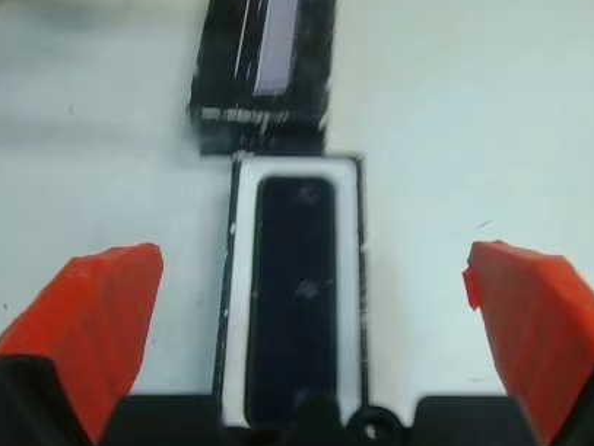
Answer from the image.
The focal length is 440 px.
Could you estimate how far pixel (197, 29) is from the camera?
Answer:
About 23.5 centimeters.
which one closer to camera, pixel (275, 413) or pixel (527, 131)?
Answer:
Pixel (275, 413).
At what distance from the camera does pixel (470, 77) appear?
Answer:
About 21.2 centimeters.
Identify the one closer to the camera: pixel (593, 32) or pixel (568, 159).
Answer:
Pixel (568, 159).
How far away does pixel (464, 139) sit from the point where this was shot?
Answer:
About 19.7 centimeters.
Tell me the distance between pixel (275, 413) and pixel (527, 131).
Answer:
About 16.2 centimeters.
